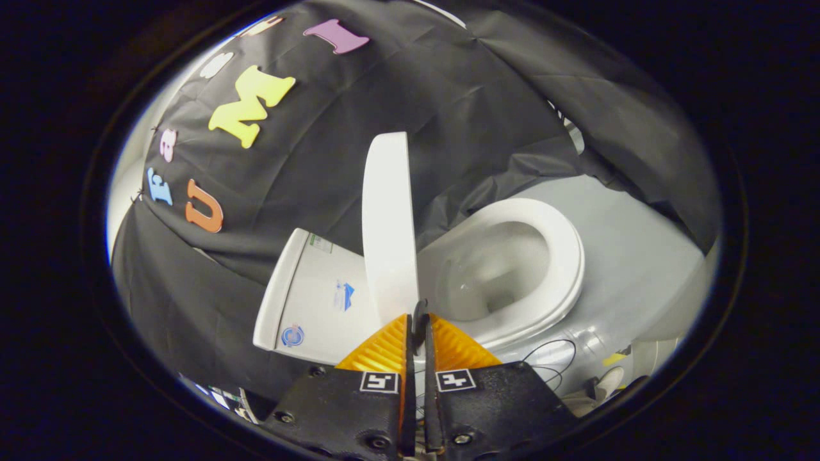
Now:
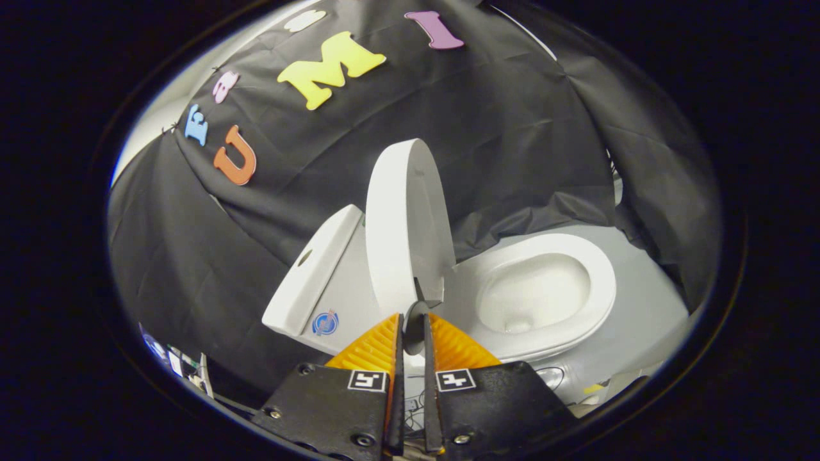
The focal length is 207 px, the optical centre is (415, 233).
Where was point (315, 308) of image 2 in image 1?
[280, 325]
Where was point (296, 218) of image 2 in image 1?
[274, 249]
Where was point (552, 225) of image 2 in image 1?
[519, 187]
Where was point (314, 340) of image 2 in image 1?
[289, 351]
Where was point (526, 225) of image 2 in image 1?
[493, 194]
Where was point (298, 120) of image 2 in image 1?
[241, 160]
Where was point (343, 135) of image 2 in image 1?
[285, 161]
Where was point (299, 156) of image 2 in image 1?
[255, 192]
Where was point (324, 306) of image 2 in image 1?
[287, 321]
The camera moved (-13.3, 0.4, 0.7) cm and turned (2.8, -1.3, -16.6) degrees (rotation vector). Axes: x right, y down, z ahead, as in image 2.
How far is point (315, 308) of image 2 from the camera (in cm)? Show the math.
Match in image 1: (280, 325)
Lens distortion: too large to triangulate
Estimated depth: about 27.6 cm
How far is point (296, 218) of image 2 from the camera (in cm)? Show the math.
Match in image 1: (274, 249)
Lens distortion: too large to triangulate
Estimated depth: about 100.9 cm
